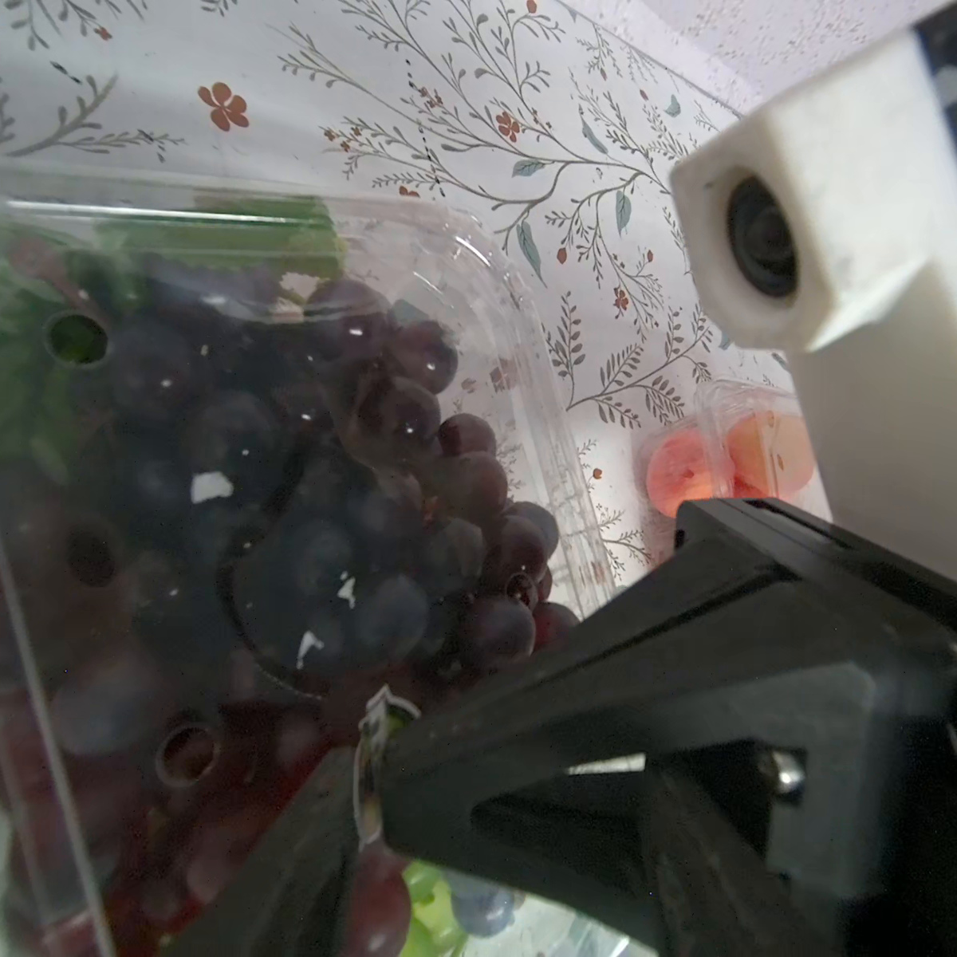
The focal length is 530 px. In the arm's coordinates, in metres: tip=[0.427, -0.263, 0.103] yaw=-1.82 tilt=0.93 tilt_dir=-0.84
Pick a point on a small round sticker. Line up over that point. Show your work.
Small round sticker: at (375, 746)
Where the gripper would land: (513, 775)
Error right in the image: about -0.022 m
Error up in the image: about 0.006 m
Image right, in the arm's axes = (cos(yaw), sin(yaw)) = (cos(-1.82), sin(-1.82)) = (-0.247, -0.969)
Image up, in the arm's axes = (-sin(yaw), cos(yaw)) = (0.969, -0.247)
Move = error right * image right + error up * image up = -0.022 * (-0.247, -0.969) + 0.006 * (0.969, -0.247) = (0.011, 0.020) m
Target = tip + move = (0.427, -0.263) + (0.011, 0.020) = (0.438, -0.243) m
Distance to move = sqrt(0.011^2 + 0.020^2) = 0.023 m
Lined up to begin with (within 0.02 m)? 0.023 >= 0.02, so no
